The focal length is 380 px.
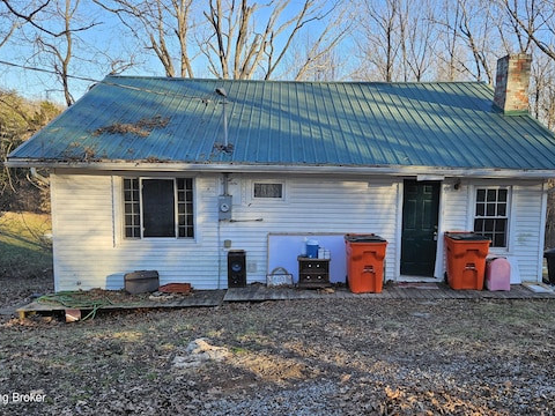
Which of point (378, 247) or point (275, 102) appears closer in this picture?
point (378, 247)

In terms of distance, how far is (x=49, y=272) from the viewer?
11197 millimetres

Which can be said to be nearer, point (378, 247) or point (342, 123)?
point (378, 247)

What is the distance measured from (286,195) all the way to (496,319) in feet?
13.3

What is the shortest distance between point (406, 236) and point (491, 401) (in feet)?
15.0

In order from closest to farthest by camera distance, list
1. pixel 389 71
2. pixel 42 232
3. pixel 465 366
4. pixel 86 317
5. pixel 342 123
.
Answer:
pixel 465 366 → pixel 86 317 → pixel 342 123 → pixel 42 232 → pixel 389 71

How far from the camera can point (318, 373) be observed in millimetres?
3897

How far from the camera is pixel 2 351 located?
15.7 ft

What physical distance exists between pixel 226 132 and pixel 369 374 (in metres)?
5.20

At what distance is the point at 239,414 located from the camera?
319 cm

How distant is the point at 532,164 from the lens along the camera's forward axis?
6868mm

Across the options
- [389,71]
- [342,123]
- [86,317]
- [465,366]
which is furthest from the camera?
[389,71]

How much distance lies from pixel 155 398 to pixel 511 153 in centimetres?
731

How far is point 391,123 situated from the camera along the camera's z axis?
8.38m

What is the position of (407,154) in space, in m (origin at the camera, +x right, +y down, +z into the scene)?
(2.49, -1.03, 7.18)

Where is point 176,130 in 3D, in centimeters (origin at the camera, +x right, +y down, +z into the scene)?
(-203, -158, 796)

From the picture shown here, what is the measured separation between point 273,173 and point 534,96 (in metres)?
19.3

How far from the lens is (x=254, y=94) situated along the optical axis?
31.9ft

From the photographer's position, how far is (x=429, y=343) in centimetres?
463

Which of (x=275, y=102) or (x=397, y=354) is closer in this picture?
(x=397, y=354)

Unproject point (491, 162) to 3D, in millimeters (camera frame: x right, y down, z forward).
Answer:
(4037, -861, 6945)

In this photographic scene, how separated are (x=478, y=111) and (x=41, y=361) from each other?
9388 mm

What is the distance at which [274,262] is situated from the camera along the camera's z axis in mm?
7385
